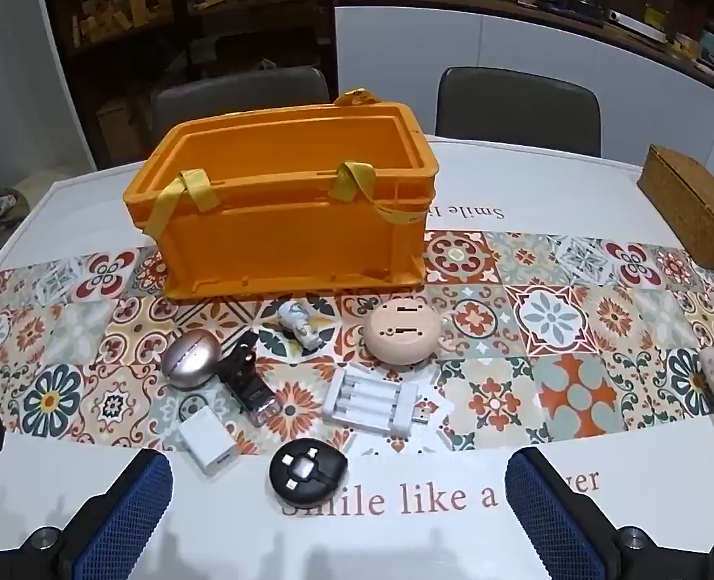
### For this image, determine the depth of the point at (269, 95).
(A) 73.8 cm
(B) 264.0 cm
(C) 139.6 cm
(A) 73.8 cm

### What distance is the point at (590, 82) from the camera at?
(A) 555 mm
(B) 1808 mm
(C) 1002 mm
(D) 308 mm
(C) 1002 mm

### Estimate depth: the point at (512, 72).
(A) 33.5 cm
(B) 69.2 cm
(B) 69.2 cm

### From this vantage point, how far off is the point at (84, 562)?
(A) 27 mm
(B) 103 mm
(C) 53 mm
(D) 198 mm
(C) 53 mm

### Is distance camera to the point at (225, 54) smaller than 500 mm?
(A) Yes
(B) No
(B) No

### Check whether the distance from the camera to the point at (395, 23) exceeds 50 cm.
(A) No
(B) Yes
(B) Yes

